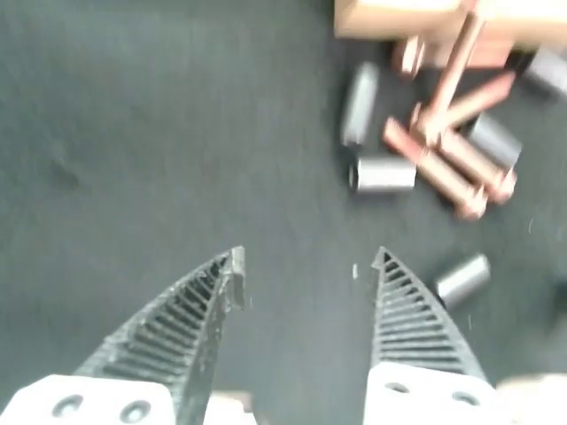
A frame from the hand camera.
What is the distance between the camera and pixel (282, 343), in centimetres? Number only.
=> 21.3
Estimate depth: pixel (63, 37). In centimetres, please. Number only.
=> 20.0
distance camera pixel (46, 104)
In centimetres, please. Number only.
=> 20.0
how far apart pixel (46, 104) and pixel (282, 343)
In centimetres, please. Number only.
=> 17.1
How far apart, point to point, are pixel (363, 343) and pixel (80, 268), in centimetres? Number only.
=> 15.3
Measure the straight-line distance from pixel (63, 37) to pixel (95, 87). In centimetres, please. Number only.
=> 2.9
